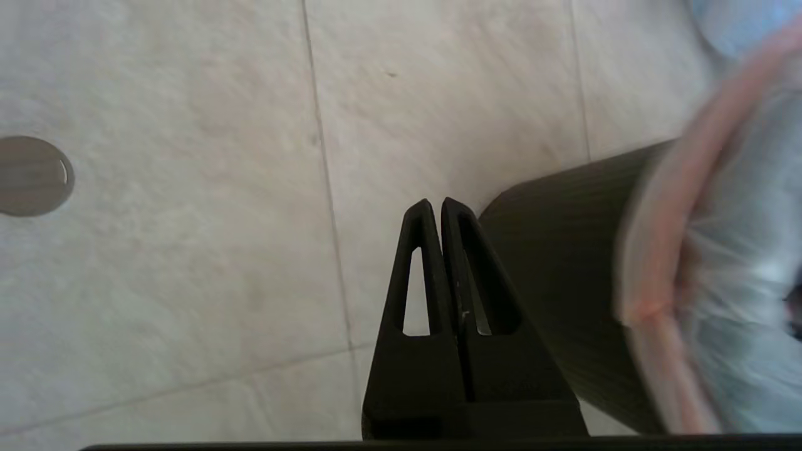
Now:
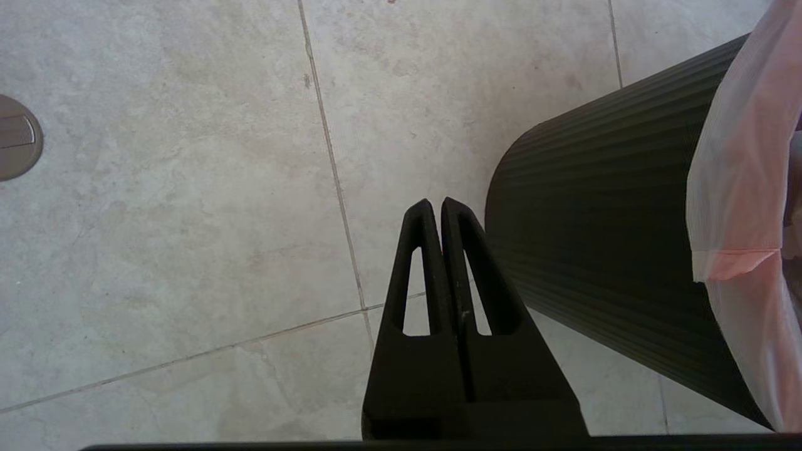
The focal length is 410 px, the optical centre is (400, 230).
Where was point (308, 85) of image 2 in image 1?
[315, 143]
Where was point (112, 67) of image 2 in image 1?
[142, 120]
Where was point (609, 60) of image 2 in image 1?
[578, 134]
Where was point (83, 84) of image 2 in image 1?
[114, 133]
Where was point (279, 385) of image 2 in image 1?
[267, 417]
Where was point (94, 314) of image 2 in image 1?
[101, 342]
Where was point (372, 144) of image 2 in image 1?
[367, 197]
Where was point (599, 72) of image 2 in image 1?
[569, 144]
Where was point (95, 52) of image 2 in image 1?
[129, 106]
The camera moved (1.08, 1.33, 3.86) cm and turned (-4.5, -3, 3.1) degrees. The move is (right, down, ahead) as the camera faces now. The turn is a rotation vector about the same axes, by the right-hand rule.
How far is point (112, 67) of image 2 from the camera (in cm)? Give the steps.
Match in image 1: (142, 120)
Lens distortion: small
Without the rotation = (142, 120) rotated by (4.5, 3, -3.1) degrees = (159, 102)
Parallax in x = 159 - 112 = 47 px
Pixels from centre = 159 - 400 = -241 px
Depth = (focal length × move right - pixels from centre × move ahead) / parallax = (410 × 1.08 - (-241) × 3.86) / 47 = (442.8 - (-930.26)) / 47 = 1373.06 / 47 = 29.2 cm
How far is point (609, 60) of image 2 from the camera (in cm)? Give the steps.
Match in image 1: (578, 134)
Lens distortion: small
Without the rotation = (578, 134) rotated by (4.5, 3, -3.1) degrees = (602, 86)
Parallax in y = 86 - 60 = 26 px
Pixels from centre = 86 - 230 = -144 px
Depth = (focal length × move down - pixels from centre × move ahead) / parallax = (410 × 1.33 - (-144) × 3.86) / 26 = (545.3 - (-555.84)) / 26 = 1101.14 / 26 = 42.4 cm
